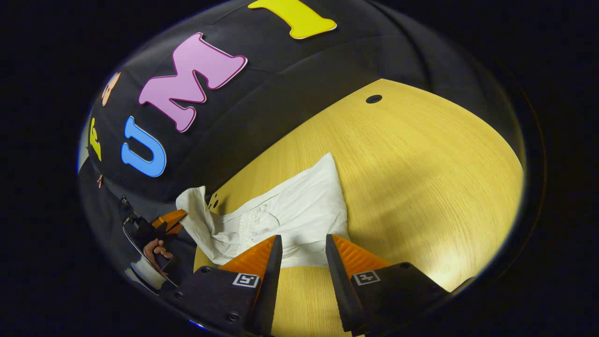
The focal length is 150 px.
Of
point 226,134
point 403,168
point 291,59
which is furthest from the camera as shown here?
point 226,134

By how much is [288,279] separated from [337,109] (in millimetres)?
561

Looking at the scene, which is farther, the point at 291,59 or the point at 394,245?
the point at 291,59

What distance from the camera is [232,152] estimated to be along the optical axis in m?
0.580

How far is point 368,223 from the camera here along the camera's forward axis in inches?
7.45

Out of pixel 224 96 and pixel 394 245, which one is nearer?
pixel 394 245

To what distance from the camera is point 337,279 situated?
7.4 cm

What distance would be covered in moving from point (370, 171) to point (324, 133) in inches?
9.03

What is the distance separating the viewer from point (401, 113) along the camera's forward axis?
0.273 metres

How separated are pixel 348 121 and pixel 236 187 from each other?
0.516 meters

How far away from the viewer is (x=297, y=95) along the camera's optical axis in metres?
0.474

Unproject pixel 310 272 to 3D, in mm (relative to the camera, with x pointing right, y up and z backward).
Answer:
(16, -181, -188)

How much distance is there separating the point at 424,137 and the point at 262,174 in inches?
19.14

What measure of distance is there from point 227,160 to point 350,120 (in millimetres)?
521

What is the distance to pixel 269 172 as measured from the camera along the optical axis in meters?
0.483

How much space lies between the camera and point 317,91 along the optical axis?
0.476 meters

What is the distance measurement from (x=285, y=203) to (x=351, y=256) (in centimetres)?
20.4

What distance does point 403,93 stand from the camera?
1.014 ft

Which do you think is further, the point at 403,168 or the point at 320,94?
the point at 320,94

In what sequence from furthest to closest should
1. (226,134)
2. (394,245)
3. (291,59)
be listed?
(226,134) → (291,59) → (394,245)

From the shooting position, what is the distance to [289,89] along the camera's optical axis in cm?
44.6

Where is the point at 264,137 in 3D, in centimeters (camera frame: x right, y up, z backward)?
(-14.4, 15.9, -57.6)

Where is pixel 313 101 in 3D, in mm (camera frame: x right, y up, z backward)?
(50, 302, -508)
